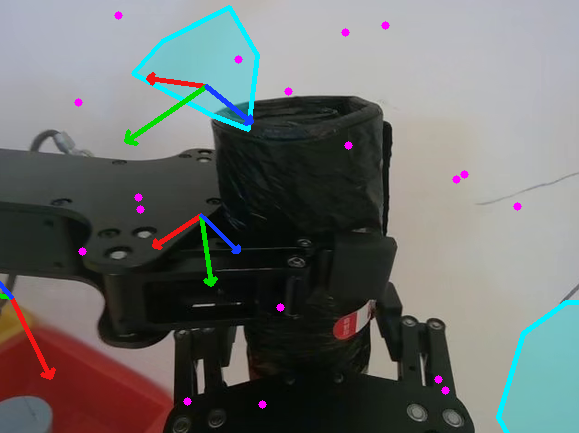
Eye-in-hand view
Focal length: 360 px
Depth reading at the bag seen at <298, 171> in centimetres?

9.0 centimeters

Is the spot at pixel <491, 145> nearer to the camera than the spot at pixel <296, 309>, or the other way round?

the spot at pixel <296, 309>

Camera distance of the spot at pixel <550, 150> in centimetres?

18.0 centimeters

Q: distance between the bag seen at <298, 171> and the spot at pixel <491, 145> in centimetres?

14.7 centimeters

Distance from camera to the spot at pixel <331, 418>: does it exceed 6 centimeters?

yes

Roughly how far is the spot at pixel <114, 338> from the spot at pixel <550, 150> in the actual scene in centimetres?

20.7 centimeters

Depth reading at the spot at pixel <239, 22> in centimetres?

22.3 centimeters

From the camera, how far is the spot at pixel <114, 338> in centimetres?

8.5 centimeters

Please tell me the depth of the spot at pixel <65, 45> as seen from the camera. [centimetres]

28.6 centimeters

